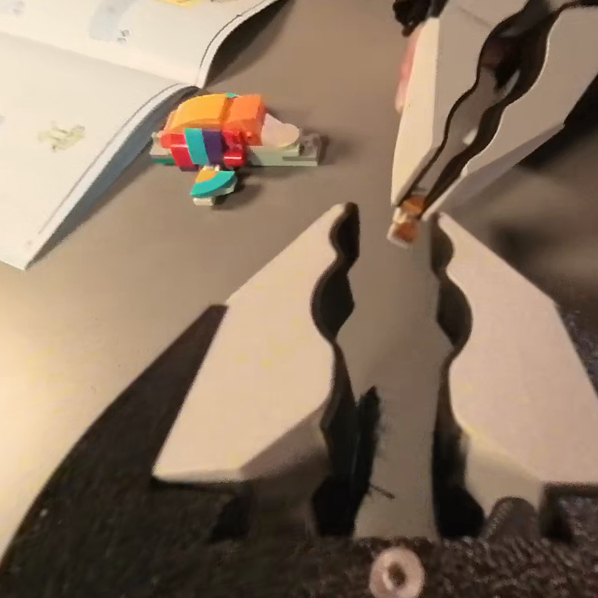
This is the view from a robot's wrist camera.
Need depth of the point at x=329, y=547 from the camera.
A) 0.055 m
B) 0.115 m
Answer: A) 0.055 m
Need depth of the point at x=513, y=34 from the camera.
A) 0.177 m
B) 0.102 m
Answer: A) 0.177 m
Need depth of the point at x=80, y=110 from the camera.
A) 0.253 m
B) 0.505 m
Answer: A) 0.253 m
